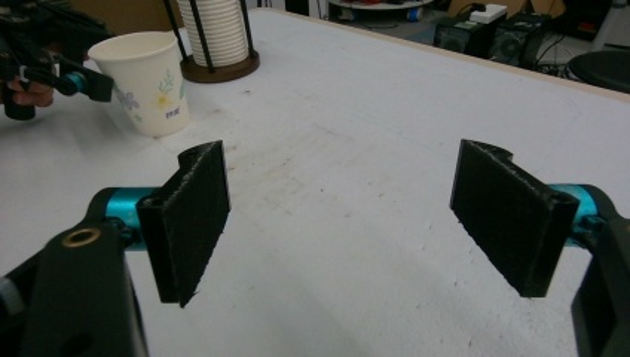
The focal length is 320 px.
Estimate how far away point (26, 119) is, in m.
0.333
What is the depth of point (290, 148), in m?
0.292
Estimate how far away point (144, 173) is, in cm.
27.5
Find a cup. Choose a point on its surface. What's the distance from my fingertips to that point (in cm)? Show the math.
Where the fingertips would meet: pixel (340, 197), depth ≈ 11.2 cm
Cup: pixel (134, 57), depth ≈ 26.1 cm
Forward = object depth − fingertip depth = 26.1 − 11.2 = 14.9 cm
Right of the fingertips ≈ -15.5 cm
Down from the fingertips ≈ -10.5 cm
Straight-line distance = √(forward² + right² + down²) = √(14.9² + (-15.5)² + (-10.5)²) = 23.9 cm
